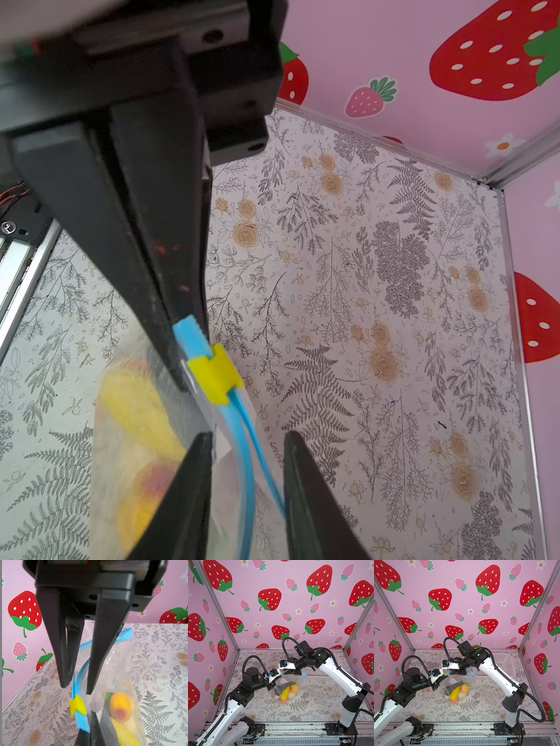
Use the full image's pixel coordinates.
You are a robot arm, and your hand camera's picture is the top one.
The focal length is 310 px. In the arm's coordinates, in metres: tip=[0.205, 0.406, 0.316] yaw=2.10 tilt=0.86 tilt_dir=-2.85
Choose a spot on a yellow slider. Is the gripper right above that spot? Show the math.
Yellow slider: at (215, 373)
Spot straight below the gripper: (174, 412)
Gap right in the image ≈ -0.012 m (measured parallel to the ground, though from here the point appears right of the landing spot)
Gap up in the image ≈ 0.020 m
Image right, in the arm's axes = (cos(yaw), sin(yaw)) = (cos(2.10), sin(2.10)) = (-0.505, 0.863)
Image up, in the arm's axes = (-sin(yaw), cos(yaw)) = (-0.863, -0.505)
Move = gap right × image right + gap up × image up = -0.012 × (-0.505, 0.863) + 0.020 × (-0.863, -0.505) = (-0.011, -0.020) m
Goal = tip + move = (0.205, 0.406) + (-0.011, -0.020) = (0.194, 0.386) m
Distance to move = √((-0.011)² + (-0.020)²) = 0.023 m
Lined up (within 0.02 m)? 0.023 ≥ 0.02, so no
